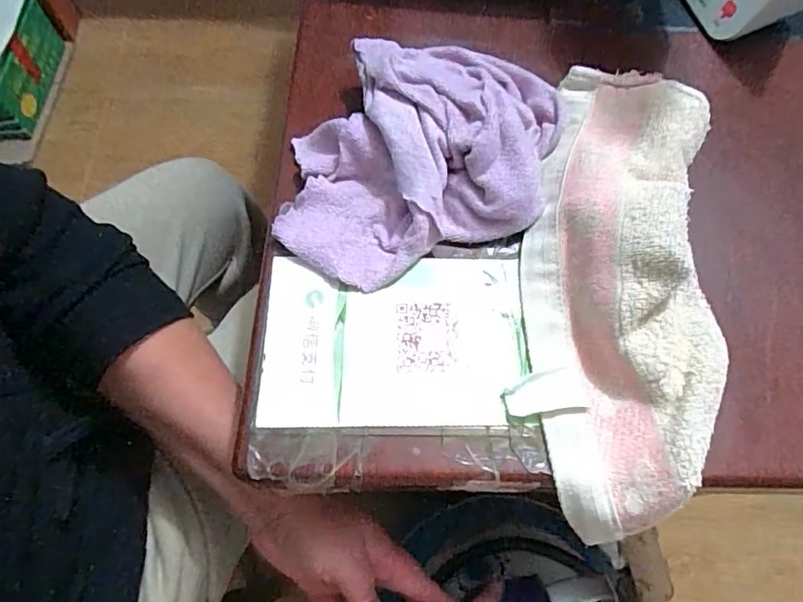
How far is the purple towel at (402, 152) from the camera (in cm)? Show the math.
Endpoints: (291, 142), (556, 142)
Actual size ≈ 16.2 cm
Apparent size = 556 − 291 = 265 px
Focal length ≈ 530 px
Depth = focal length × actual size / apparent size = 530 × 16.2 / 265 = 32.4 cm
